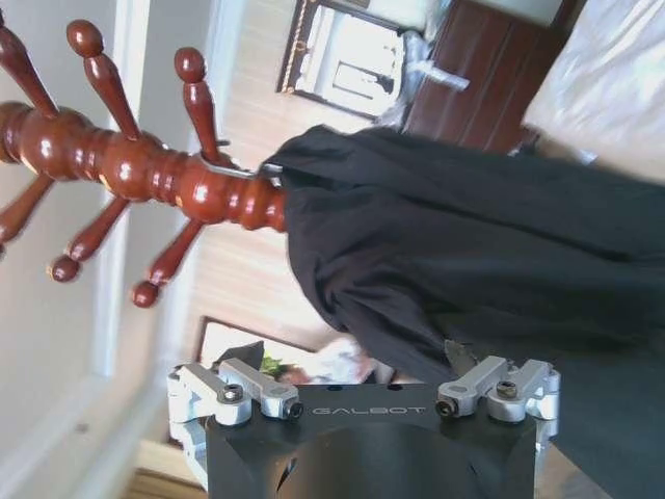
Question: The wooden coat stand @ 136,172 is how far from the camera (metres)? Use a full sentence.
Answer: The wooden coat stand @ 136,172 has a depth from the camera of 0.46m.

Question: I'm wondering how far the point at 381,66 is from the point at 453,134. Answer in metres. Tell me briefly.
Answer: Straight-line distance, the point at 453,134 to the point at 381,66: 0.81m.

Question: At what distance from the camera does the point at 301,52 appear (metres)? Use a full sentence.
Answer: The camera depth at the point at 301,52 is 3.16m.

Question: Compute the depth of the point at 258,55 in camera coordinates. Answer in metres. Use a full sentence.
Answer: From the lens, the point at 258,55 is about 3.24m away.

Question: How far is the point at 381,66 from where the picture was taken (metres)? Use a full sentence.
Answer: Looking through the camera, the point at 381,66 is about 3.15m away.

